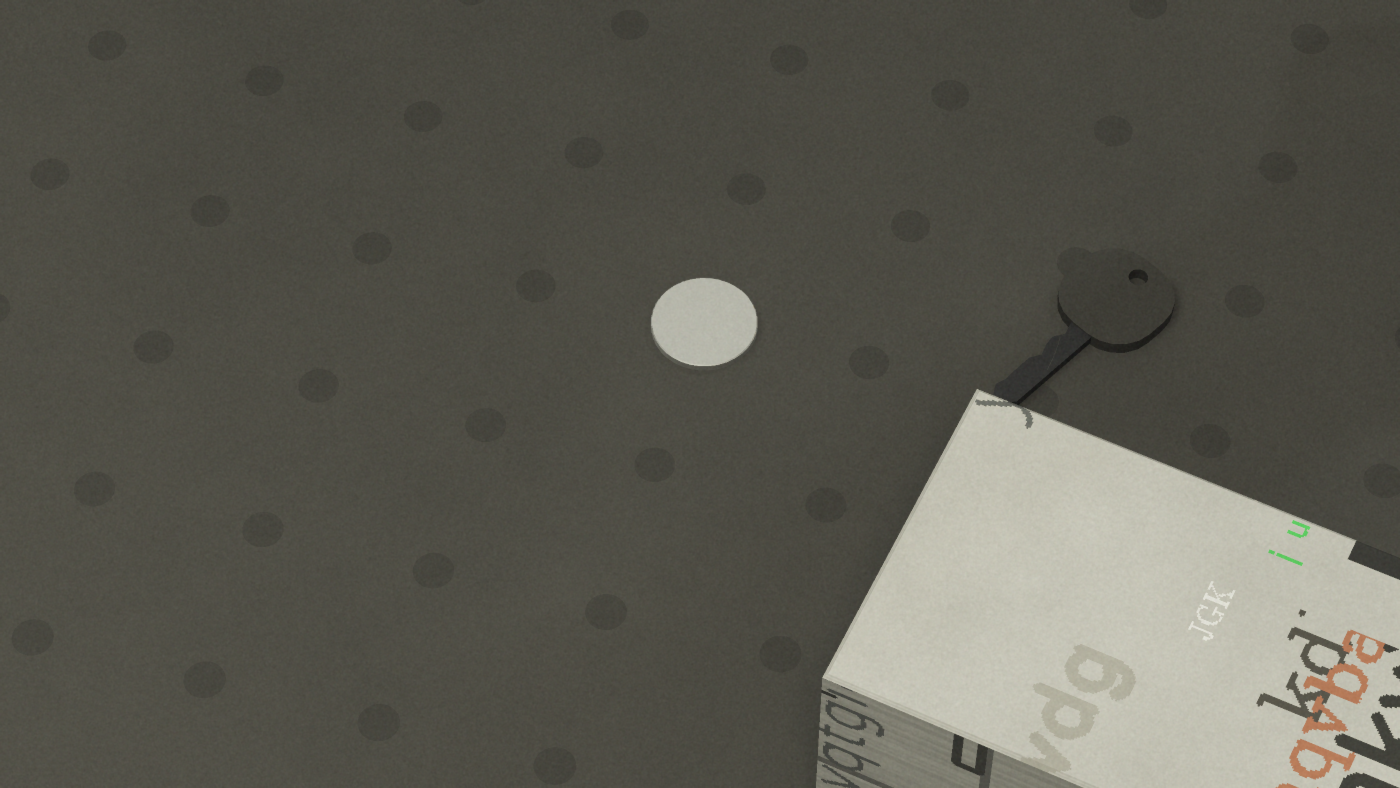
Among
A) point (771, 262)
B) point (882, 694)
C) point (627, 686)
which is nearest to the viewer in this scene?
point (882, 694)

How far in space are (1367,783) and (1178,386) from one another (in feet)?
0.477

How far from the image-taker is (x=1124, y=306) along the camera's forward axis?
34.05 inches

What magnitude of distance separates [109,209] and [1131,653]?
0.255 metres

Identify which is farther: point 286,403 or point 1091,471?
point 286,403

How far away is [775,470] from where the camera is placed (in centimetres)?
84.7

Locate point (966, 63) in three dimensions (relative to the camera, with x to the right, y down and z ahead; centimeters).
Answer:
(5.7, -7.0, 90.3)

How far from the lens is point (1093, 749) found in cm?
73.5

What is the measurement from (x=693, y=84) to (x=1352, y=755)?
23.8cm

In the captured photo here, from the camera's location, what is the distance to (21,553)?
83.5cm

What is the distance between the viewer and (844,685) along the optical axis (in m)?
0.742

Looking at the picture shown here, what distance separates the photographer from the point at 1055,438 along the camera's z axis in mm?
770

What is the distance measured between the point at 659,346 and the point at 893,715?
0.142m

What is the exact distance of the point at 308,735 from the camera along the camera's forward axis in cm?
81.3

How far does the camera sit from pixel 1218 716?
2.423 feet

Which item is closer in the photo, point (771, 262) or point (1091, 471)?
point (1091, 471)

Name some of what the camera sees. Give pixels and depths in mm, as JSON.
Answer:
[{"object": "coin", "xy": [704, 324], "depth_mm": 863}]

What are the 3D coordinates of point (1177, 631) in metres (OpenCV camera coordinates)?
(0.084, 0.042, 0.748)
